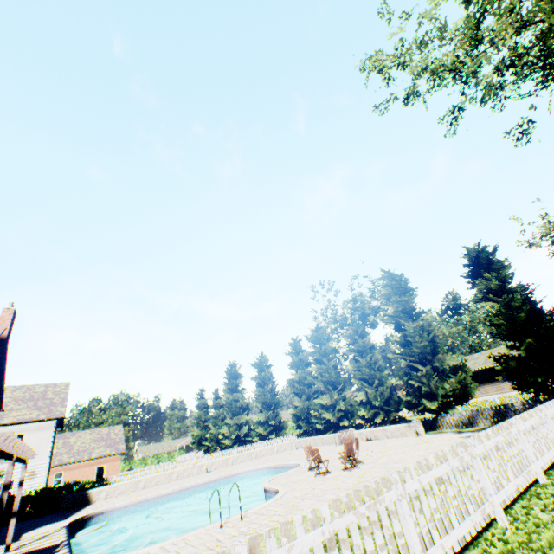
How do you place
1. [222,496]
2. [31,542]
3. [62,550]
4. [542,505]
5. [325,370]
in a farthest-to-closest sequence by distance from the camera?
[325,370] > [222,496] > [31,542] > [62,550] > [542,505]

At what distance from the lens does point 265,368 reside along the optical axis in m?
38.7

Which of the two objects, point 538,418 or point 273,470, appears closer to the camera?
point 538,418

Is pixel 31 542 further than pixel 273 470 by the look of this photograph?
No

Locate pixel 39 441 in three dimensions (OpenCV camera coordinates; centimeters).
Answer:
(-2191, 1513, 2555)

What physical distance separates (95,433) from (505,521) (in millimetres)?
57894

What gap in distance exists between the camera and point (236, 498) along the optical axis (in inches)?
792

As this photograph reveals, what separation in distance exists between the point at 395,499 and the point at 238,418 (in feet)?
142

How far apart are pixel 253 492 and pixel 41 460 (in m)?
20.1

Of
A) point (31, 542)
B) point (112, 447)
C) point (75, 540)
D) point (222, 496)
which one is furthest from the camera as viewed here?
point (112, 447)

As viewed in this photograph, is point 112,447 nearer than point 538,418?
No

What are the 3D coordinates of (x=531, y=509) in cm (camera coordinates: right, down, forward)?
(509, 466, 555)

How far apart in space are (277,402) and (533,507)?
112ft

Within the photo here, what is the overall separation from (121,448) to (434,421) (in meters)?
46.1

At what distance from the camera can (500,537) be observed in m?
4.77

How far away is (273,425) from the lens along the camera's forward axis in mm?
35125

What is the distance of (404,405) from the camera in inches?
900

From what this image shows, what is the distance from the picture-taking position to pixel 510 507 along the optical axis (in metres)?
5.70

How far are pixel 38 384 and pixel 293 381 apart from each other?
28.8 metres

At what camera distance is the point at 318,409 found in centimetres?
2842

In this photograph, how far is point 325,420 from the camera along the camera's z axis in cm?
2744

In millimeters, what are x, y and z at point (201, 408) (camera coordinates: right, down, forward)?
(-15048, 26054, 55031)

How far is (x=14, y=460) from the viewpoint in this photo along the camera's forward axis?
8.64 meters
